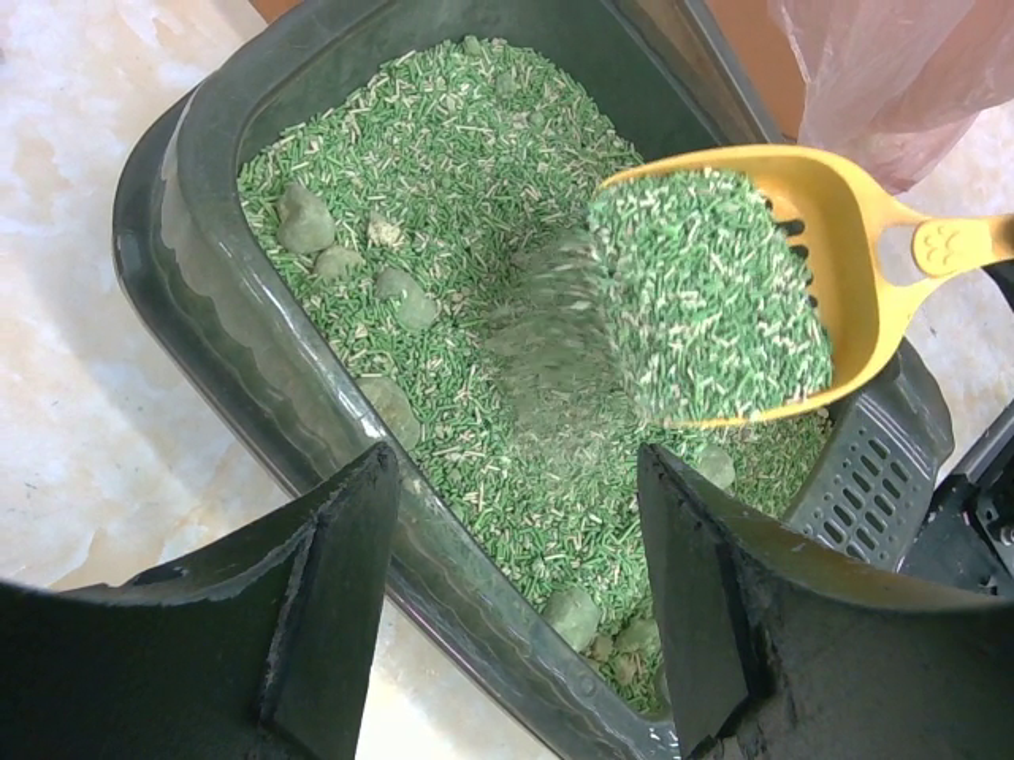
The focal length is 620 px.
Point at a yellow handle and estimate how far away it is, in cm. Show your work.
Location: (948, 246)
Edge pixels: (961, 219), (964, 271)
Span in the image = sqrt((964 - 961)**2 + (271 - 219)**2) = 52 px
Actual span ~ 1.9 cm
Distance = focal length * actual span / span in the image = 620 * 1.9 / 52 = 22.7 cm
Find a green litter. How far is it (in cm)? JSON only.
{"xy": [438, 157], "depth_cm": 30.2}
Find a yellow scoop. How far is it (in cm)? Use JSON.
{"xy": [811, 186], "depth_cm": 23.6}
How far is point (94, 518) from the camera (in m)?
0.235
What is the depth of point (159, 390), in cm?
25.0
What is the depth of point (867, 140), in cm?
32.5
